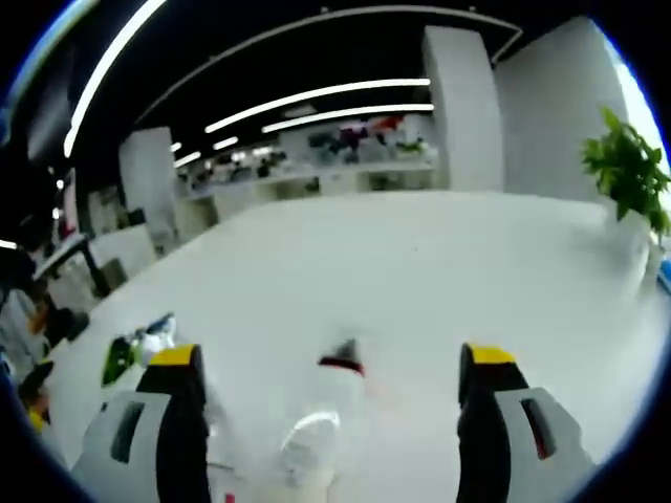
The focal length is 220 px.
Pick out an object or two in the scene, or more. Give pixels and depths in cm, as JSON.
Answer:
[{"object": "white bottle", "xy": [327, 414], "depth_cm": 14.9}, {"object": "tabletop", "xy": [419, 272], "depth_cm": 32.5}]

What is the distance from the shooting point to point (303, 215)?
730mm

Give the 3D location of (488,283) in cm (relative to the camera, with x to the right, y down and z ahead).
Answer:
(22.6, 4.7, 26.5)

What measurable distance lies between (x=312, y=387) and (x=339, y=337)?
2.68 inches

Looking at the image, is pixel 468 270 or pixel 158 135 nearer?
pixel 468 270

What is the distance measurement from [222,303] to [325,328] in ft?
0.595

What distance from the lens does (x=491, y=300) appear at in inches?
9.21

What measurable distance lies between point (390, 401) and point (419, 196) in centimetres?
75.3

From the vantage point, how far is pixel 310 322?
0.858 ft

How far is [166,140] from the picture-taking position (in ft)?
10.732

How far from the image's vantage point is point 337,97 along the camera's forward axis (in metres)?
3.962

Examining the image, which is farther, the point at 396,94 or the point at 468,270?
the point at 396,94

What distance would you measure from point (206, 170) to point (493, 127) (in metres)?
5.162

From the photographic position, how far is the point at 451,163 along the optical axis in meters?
2.108

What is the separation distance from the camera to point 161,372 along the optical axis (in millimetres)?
58

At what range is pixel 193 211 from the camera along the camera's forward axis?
310.5 cm

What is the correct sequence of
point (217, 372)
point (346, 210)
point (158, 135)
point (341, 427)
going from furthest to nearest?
1. point (158, 135)
2. point (346, 210)
3. point (217, 372)
4. point (341, 427)

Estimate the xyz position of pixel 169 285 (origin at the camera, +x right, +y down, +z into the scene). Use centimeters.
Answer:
(-36.6, 7.8, 39.7)
